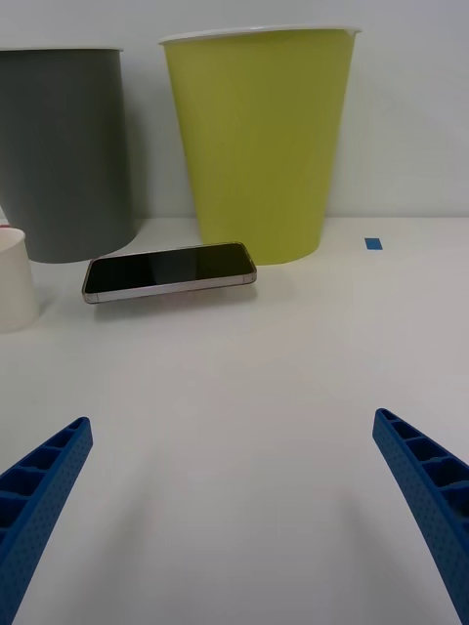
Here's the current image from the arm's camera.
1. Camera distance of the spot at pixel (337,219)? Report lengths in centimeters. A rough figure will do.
Somewhere near 58cm.
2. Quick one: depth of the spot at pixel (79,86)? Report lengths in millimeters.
390mm from the camera.
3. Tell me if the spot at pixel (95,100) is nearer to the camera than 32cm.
No
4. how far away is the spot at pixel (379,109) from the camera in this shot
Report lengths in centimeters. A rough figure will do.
I'd say 50cm.
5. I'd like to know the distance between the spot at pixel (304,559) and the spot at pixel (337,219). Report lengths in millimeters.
Close to 488mm.
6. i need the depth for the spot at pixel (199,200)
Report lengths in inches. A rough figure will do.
Estimated at 18in.
